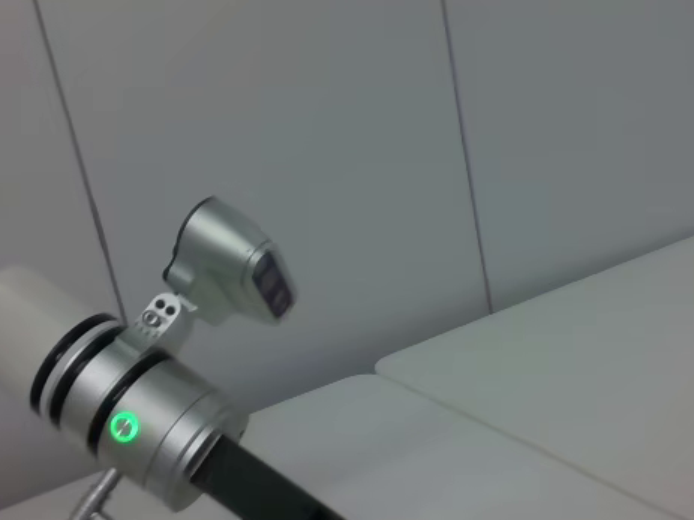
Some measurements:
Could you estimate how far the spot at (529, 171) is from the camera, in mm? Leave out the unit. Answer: 1024
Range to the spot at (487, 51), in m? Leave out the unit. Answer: 0.967
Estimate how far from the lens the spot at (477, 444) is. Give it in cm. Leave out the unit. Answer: 72.0
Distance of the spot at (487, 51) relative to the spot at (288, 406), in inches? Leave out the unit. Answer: 16.9
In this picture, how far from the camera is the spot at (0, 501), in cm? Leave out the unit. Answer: 84.2
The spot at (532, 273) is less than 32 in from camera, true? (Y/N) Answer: N
